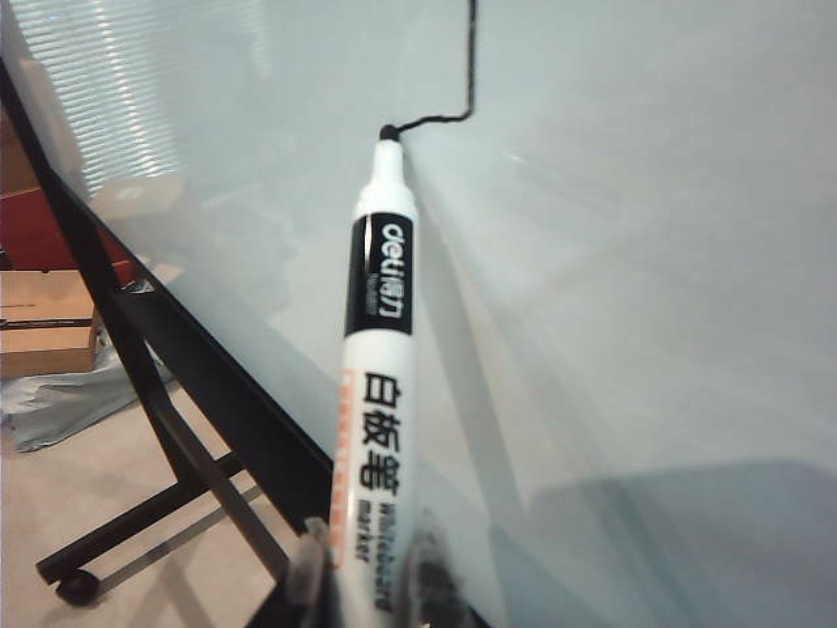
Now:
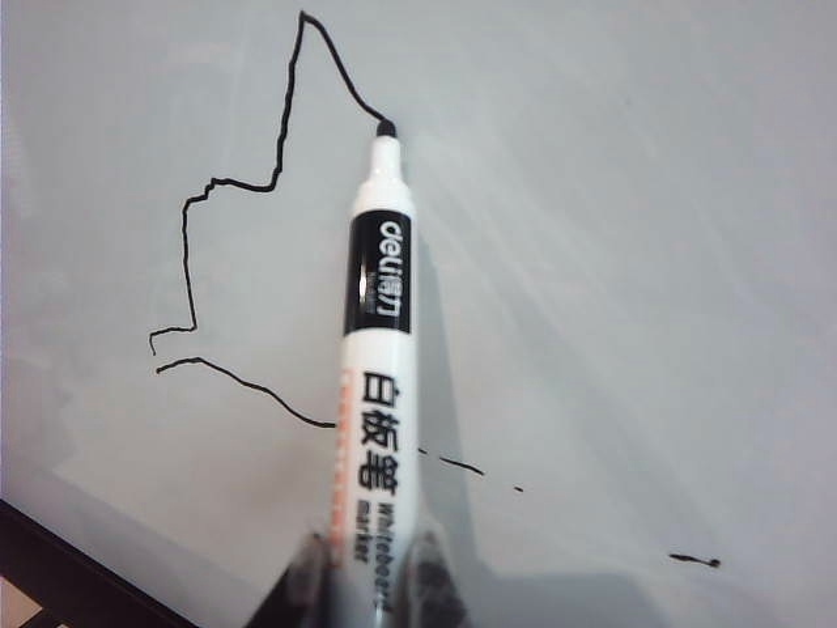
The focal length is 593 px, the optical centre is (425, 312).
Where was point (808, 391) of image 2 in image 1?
out of view
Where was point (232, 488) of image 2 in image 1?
[480, 388]
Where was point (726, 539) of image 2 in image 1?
out of view
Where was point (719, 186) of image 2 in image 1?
out of view
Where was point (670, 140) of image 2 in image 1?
out of view
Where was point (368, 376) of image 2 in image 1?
moved
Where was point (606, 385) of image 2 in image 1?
out of view
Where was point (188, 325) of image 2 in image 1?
[462, 108]
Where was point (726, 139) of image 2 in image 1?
out of view
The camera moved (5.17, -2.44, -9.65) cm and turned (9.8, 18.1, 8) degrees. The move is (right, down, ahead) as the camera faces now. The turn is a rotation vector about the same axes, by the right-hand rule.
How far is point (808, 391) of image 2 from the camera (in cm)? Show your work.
In image 1: out of view, so can't triangulate
Estimated depth ≈ 12.2 cm
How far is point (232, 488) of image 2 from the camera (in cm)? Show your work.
In image 1: (480, 388)
Lens distortion: small
Corrected for the turn = (480, 388) rotated by (-9.8, -18.1, -8) degrees = (307, 502)
Parallax in x = 307 − 232 = 75 px
Pixels from centre = 307 − 425 = -118 px
Depth = (focal length × move right − pixels from centre × move ahead) / parallax = (593 × 5.17 − (-118) × (-9.65)) / 75 = (3065.81 − 1138.7) / 75 = 1927.11 / 75 = 25.7 cm
